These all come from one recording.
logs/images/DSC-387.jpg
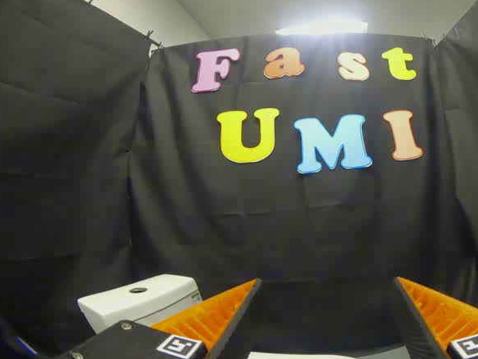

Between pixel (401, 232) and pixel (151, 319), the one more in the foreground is pixel (151, 319).
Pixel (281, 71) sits 144.9 centimeters from the camera.
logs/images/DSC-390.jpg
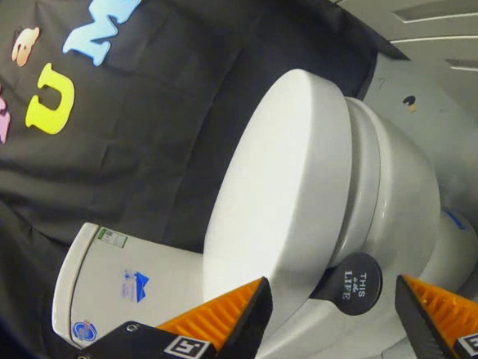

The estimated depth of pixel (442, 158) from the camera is 45.4 centimeters.
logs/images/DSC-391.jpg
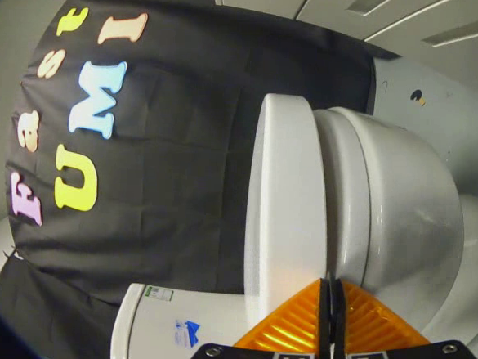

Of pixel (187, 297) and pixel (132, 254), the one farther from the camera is pixel (132, 254).
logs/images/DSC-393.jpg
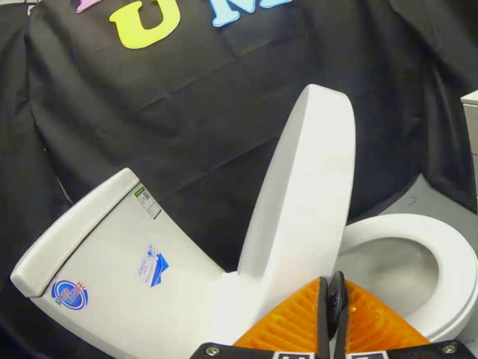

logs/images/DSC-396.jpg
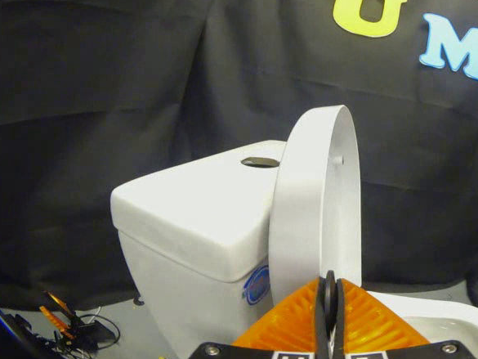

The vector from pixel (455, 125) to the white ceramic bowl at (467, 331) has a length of 88.5 centimeters.
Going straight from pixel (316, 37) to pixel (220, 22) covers 41.2 centimeters.
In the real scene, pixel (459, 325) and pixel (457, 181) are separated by 75.9 centimeters, point to point.
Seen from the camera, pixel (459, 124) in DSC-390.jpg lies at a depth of 43.0 centimeters.
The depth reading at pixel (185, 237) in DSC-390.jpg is 114.6 centimeters.
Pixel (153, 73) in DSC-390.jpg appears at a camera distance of 92.9 centimeters.
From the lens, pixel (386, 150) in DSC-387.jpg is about 112.9 centimeters away.
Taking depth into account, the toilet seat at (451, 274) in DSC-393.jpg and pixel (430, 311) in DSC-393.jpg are 6.2 centimeters apart.
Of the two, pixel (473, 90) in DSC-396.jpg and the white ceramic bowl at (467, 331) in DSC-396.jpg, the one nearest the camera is the white ceramic bowl at (467, 331) in DSC-396.jpg.
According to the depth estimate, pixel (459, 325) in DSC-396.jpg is 30.4 centimeters from the camera.
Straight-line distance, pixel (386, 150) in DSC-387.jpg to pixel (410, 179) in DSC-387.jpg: 20.1 centimeters.
